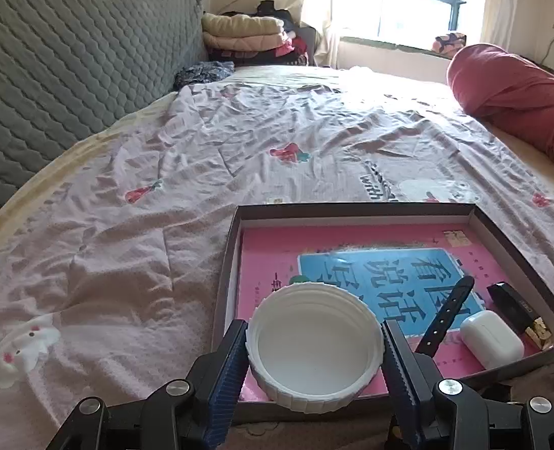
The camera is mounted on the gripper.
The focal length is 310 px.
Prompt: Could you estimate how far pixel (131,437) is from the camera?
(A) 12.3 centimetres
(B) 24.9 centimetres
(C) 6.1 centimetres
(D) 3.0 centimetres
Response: C

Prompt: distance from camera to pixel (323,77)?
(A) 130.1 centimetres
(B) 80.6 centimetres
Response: A

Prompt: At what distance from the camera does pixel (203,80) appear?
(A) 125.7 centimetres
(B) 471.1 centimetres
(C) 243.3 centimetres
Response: A

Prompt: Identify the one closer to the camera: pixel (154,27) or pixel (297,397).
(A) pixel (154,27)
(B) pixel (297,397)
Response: B

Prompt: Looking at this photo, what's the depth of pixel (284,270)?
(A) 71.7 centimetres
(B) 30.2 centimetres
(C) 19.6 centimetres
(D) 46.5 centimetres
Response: B

